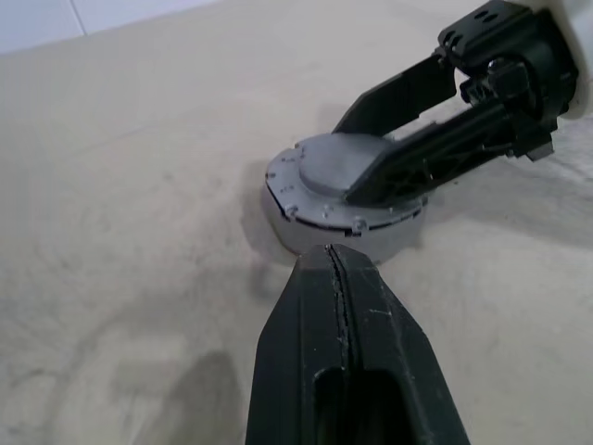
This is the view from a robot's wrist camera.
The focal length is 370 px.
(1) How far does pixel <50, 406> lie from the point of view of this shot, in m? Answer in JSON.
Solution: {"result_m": 0.140}
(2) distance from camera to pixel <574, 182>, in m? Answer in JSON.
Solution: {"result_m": 0.219}
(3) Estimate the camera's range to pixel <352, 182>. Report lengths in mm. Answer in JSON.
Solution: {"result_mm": 172}
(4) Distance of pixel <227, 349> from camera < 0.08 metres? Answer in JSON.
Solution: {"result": false}
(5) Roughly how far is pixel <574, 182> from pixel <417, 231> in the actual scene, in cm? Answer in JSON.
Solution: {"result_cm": 12.2}
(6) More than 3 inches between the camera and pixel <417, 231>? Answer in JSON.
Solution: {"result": true}
